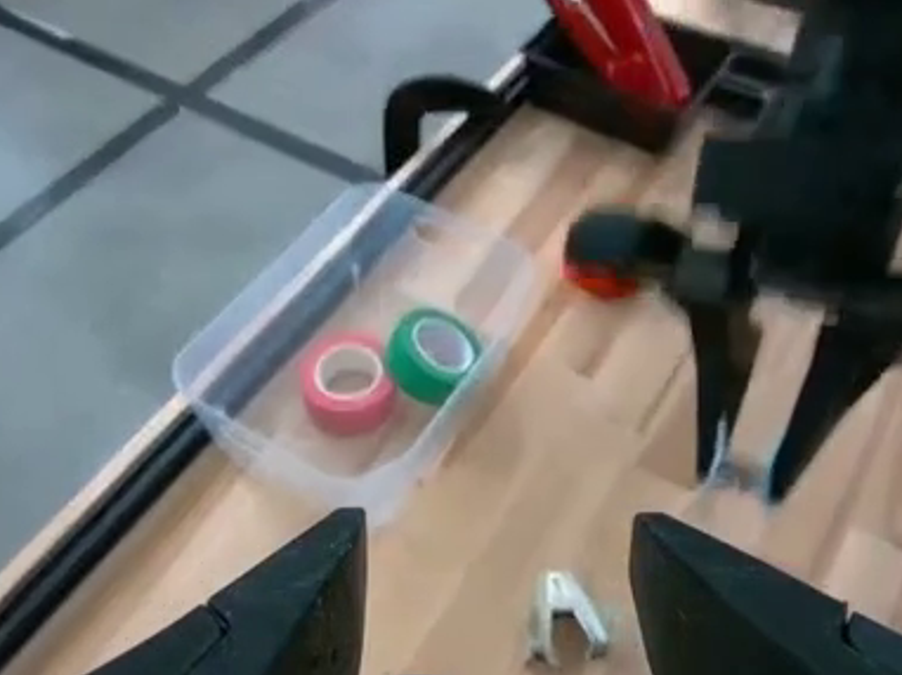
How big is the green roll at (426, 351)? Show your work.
Real size ≈ 5.2 cm
Endpoints: (394, 326), (459, 378)
Size in pixels = √((459 − 394)² + (378 − 326)²) = 83 px
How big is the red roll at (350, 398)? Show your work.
Real size ≈ 6.7 cm
Endpoints: (331, 336), (361, 433)
Size in pixels = √((361 − 331)² + (433 − 336)²) = 102 px
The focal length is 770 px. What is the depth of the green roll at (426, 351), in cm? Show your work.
Depth = focal length × real size ÷ size in pixels = 770 × 5.2 ÷ 83 = 48.2 cm
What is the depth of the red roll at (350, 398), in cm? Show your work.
Depth = focal length × real size ÷ size in pixels = 770 × 6.7 ÷ 102 = 50.6 cm
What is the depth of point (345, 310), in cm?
54.7
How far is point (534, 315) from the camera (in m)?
0.547
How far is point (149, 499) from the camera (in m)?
0.461
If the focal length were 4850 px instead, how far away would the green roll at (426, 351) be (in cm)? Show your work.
Depth = focal length × real size ÷ size in pixels = 4850 × 5.2 ÷ 83 = 303.9 cm
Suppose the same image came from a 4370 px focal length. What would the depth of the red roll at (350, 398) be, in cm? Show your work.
Depth = focal length × real size ÷ size in pixels = 4370 × 6.7 ÷ 102 = 287.0 cm
